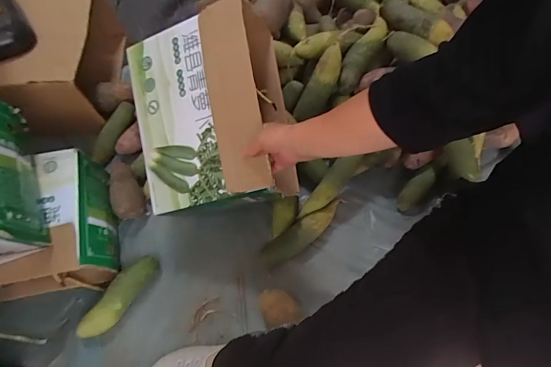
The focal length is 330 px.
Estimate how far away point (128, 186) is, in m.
0.72
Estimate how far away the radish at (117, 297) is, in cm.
67.9
